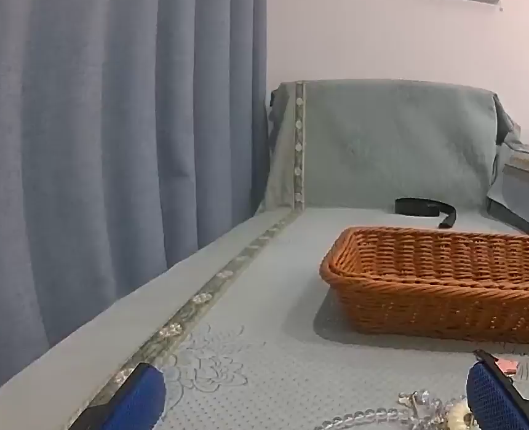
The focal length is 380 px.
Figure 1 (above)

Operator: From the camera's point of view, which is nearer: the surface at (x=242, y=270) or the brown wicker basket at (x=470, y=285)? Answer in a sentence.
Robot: Out of the surface at (x=242, y=270) and the brown wicker basket at (x=470, y=285), closest to the camera is the brown wicker basket at (x=470, y=285).
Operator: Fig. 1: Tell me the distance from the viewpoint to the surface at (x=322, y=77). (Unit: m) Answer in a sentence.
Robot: The camera is separated from the surface at (x=322, y=77) by 1.395m.
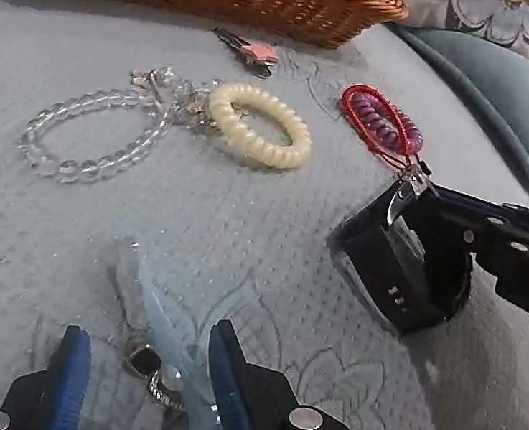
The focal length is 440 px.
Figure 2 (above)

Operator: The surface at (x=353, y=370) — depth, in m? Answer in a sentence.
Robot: The distance between the lens and the surface at (x=353, y=370) is 0.161m.
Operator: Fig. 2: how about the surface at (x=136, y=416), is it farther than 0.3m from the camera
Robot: No.
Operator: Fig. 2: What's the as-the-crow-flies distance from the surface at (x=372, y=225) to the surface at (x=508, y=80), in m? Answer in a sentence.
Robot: The estimated distance from the surface at (x=508, y=80) to the surface at (x=372, y=225) is 0.435m.
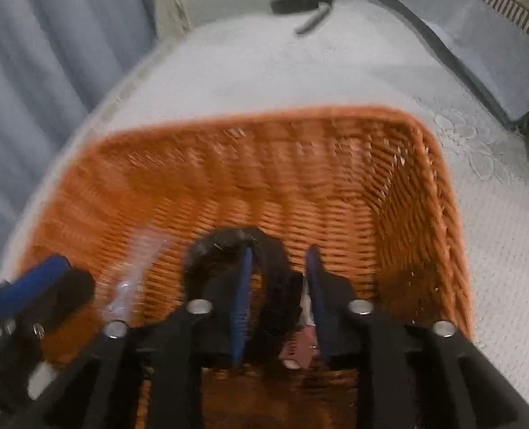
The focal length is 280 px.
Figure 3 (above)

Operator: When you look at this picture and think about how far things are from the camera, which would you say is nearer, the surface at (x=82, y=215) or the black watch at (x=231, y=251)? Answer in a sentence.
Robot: From the camera's viewpoint, the closer of the surface at (x=82, y=215) and the black watch at (x=231, y=251) is the black watch at (x=231, y=251).
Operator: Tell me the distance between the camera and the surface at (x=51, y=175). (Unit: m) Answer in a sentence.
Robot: In camera coordinates, the surface at (x=51, y=175) has a depth of 0.406m.
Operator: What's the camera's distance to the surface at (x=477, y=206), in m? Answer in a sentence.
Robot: The surface at (x=477, y=206) sits 0.173m from the camera.
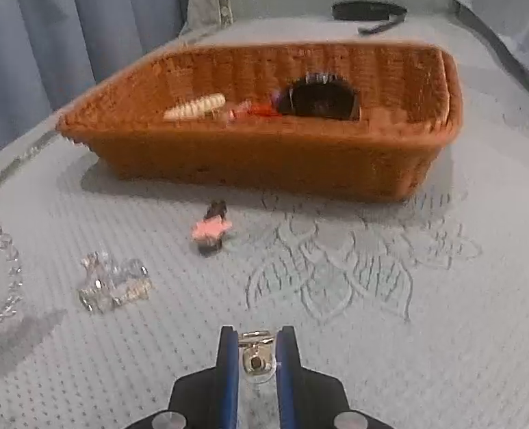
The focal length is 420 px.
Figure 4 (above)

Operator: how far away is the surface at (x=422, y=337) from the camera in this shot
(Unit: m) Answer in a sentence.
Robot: Looking through the camera, the surface at (x=422, y=337) is about 0.178m away.
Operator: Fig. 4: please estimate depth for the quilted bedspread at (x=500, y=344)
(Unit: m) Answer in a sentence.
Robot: From the look of it, the quilted bedspread at (x=500, y=344) is 0.168m from the camera.
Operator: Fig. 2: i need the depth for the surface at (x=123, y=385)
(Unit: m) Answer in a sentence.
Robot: The surface at (x=123, y=385) is at a depth of 0.119m.
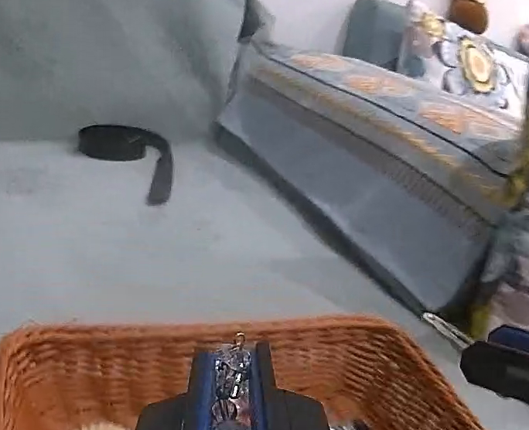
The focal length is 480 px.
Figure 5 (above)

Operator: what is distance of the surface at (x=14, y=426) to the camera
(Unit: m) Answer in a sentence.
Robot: Measured from the camera, the surface at (x=14, y=426) is 0.216m away.
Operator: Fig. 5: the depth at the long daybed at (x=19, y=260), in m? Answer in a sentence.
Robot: The long daybed at (x=19, y=260) lies at roughly 0.463m from the camera.
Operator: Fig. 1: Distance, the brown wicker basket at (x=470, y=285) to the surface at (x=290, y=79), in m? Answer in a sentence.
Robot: The 3D distance between the brown wicker basket at (x=470, y=285) and the surface at (x=290, y=79) comes to 1.310m.
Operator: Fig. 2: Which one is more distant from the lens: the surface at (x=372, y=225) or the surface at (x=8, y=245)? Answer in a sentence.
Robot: In terms of distance to the camera, between the surface at (x=372, y=225) and the surface at (x=8, y=245) the larger belongs to the surface at (x=372, y=225).
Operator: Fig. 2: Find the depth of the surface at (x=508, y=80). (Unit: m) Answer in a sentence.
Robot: The surface at (x=508, y=80) appears at a camera distance of 0.469m.
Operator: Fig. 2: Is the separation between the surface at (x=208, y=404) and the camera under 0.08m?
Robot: No.
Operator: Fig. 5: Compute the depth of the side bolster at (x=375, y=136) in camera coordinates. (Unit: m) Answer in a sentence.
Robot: The side bolster at (x=375, y=136) sits 0.690m from the camera.
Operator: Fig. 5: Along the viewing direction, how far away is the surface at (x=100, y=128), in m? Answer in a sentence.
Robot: Relative to the camera, the surface at (x=100, y=128) sits at a depth of 0.923m.
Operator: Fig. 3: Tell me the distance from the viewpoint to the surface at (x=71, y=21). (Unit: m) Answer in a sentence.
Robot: From the lens, the surface at (x=71, y=21) is about 0.455m away.
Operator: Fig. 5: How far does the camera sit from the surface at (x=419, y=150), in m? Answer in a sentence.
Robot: The camera sees the surface at (x=419, y=150) at a depth of 0.618m.
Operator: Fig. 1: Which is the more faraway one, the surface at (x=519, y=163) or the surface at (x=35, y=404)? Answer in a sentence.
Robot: Comparing the surface at (x=35, y=404) and the surface at (x=519, y=163), the more distant object is the surface at (x=519, y=163).
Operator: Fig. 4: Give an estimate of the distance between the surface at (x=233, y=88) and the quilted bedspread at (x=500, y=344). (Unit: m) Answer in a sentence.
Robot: Going straight from the surface at (x=233, y=88) to the quilted bedspread at (x=500, y=344) covers 0.340m.
